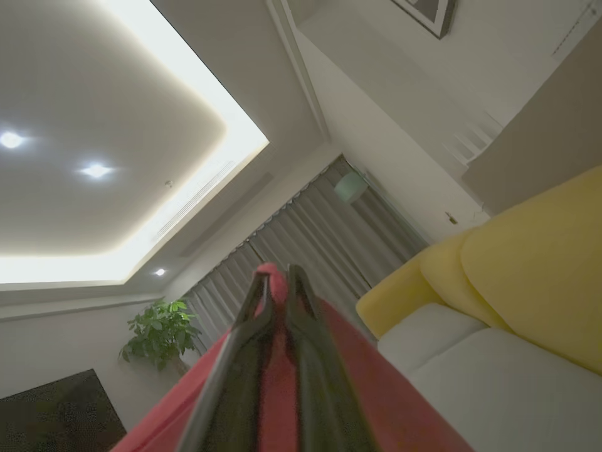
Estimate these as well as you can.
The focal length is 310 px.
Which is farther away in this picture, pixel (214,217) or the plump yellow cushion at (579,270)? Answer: pixel (214,217)
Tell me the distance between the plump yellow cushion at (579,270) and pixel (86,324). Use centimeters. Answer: 348.6 cm
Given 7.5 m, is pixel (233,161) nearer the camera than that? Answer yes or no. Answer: yes
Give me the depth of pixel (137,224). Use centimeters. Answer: 293.5 cm
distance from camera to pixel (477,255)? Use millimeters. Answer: 1056 mm
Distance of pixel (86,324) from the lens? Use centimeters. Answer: 276.1 cm
